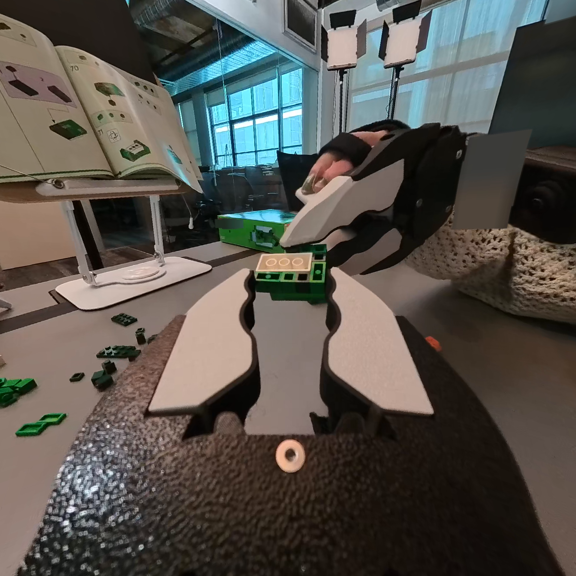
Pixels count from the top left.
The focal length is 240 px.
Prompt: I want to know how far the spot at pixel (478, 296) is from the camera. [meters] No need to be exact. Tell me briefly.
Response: Depth: 0.3 m.

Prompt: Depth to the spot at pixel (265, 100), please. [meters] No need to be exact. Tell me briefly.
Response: Around 4.7 m.

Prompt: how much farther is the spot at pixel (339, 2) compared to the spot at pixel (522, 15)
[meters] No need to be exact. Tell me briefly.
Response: About 0.6 m further away.

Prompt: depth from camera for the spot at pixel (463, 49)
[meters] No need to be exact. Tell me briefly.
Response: Maybe 3.0 m.

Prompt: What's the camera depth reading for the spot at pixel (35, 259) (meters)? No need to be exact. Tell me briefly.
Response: Looks like 2.8 m.

